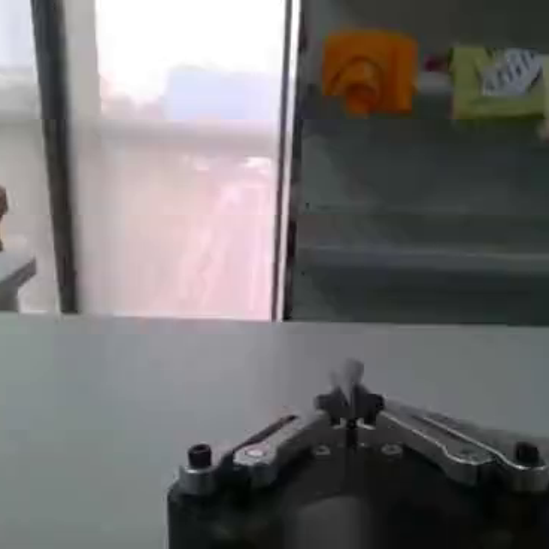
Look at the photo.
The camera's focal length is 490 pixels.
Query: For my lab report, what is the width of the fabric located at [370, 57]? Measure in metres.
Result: 0.181
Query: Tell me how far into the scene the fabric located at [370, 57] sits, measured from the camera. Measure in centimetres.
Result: 93.7
